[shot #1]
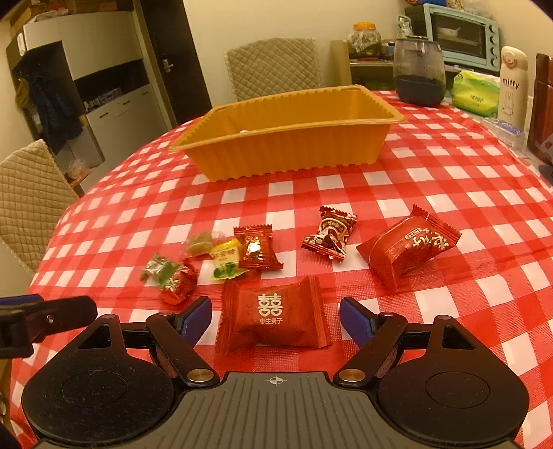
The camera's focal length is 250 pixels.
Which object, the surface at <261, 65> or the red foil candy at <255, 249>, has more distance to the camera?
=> The surface at <261, 65>.
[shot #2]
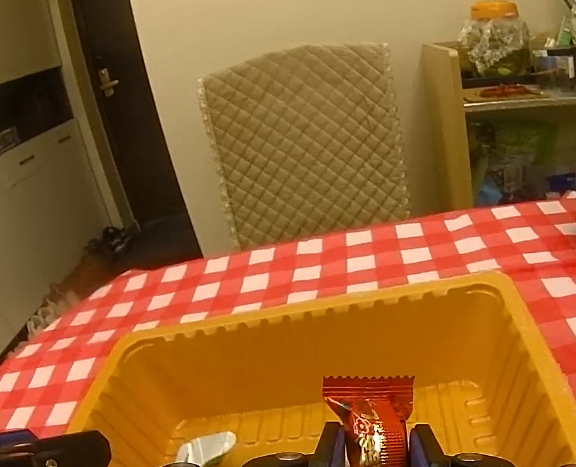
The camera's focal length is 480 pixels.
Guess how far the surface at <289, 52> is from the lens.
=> Around 1042 millimetres.
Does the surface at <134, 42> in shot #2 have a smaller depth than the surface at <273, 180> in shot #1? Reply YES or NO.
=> NO.
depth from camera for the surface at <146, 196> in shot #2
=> Around 3236 millimetres.
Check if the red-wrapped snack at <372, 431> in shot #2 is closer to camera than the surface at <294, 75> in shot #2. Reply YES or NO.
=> YES.
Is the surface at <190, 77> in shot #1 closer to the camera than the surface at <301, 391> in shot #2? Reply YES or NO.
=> NO.
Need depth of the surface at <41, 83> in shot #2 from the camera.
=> Around 2660 millimetres.
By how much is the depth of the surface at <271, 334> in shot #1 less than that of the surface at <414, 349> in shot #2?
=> 152 millimetres.
